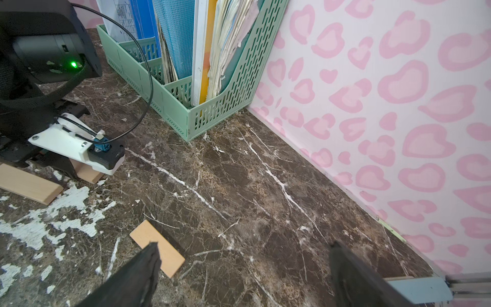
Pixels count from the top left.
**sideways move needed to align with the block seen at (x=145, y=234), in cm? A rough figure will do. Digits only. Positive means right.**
-16

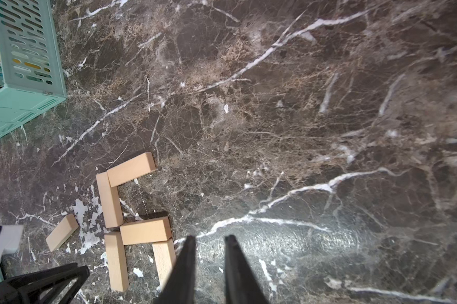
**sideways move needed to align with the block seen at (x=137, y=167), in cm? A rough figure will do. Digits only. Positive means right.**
-11

